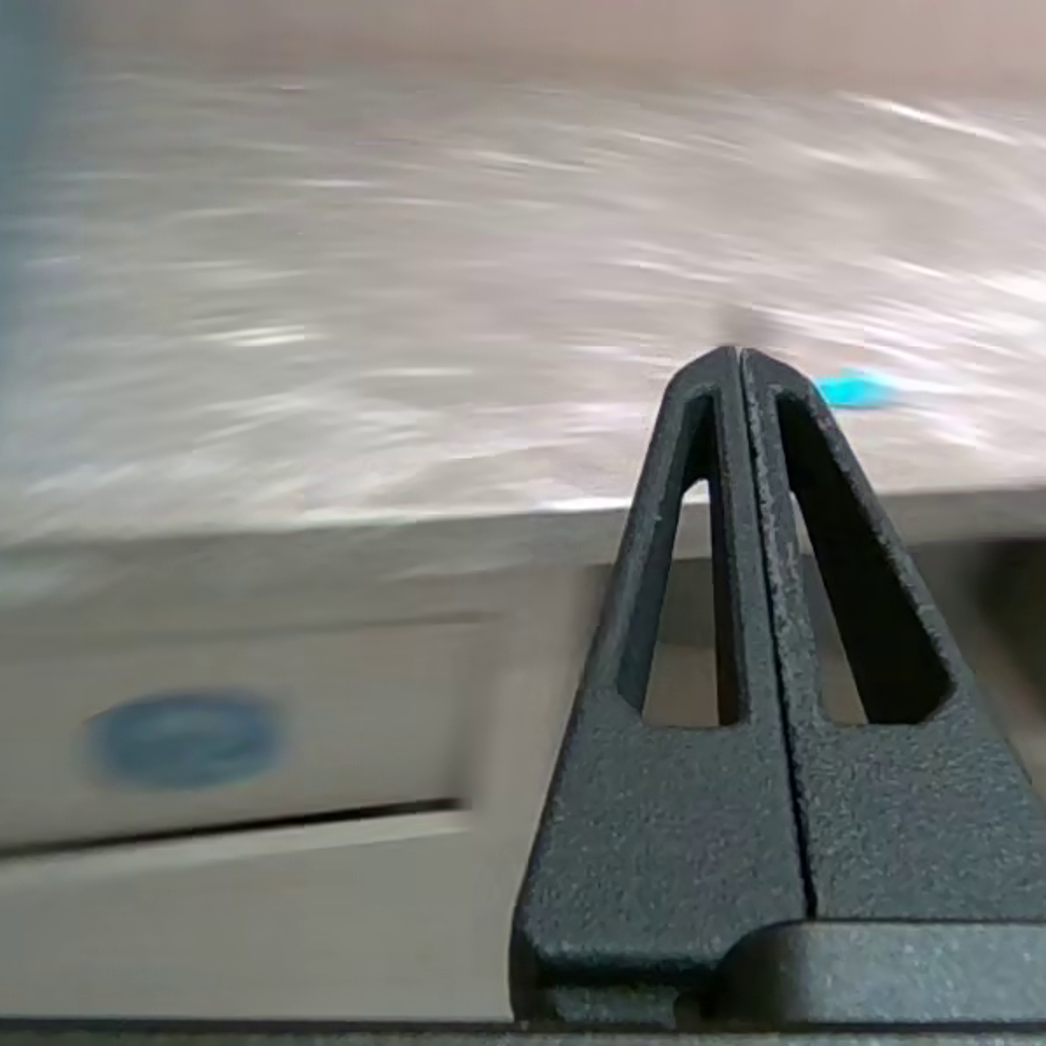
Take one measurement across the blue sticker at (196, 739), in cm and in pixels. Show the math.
Physical span ≈ 9.8 cm
Edges: (90, 746), (279, 735)
Apparent span = √((279 − 90)² + (746 − 735)²) = 189 px
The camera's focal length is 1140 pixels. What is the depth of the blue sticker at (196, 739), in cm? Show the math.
Distance from the camera = focal length × physical span / apparent span = 1140 × 9.8 / 189 = 59.1 cm
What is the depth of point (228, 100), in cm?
80.8
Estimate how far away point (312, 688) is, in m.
0.613
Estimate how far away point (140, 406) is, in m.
0.523
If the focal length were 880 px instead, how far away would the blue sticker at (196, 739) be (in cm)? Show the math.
Distance from the camera = focal length × physical span / apparent span = 880 × 9.8 / 189 = 45.6 cm
